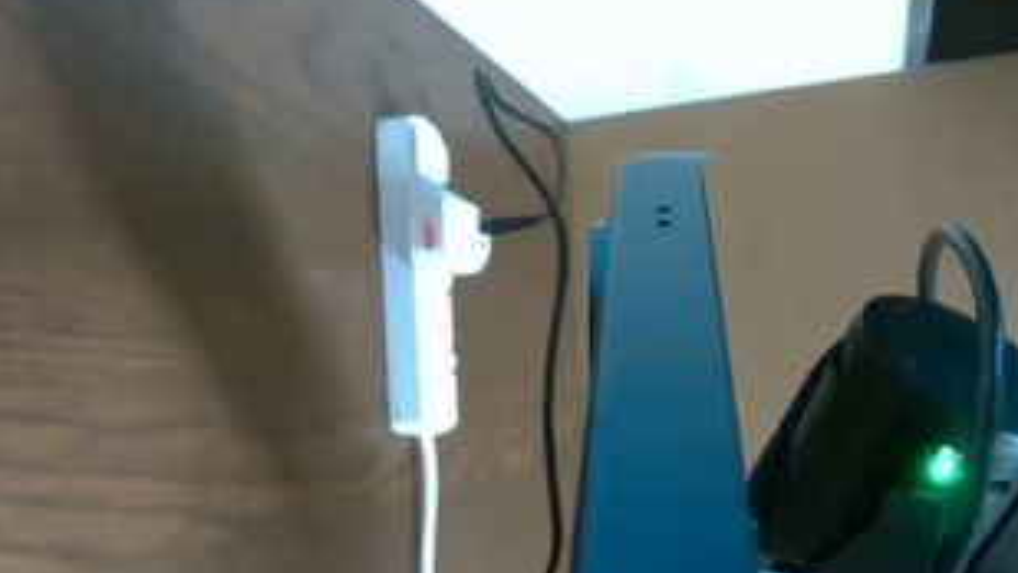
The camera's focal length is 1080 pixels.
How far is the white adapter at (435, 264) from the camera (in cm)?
72.0
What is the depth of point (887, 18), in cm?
90.4
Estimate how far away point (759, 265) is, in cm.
104.6
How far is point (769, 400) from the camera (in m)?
1.034
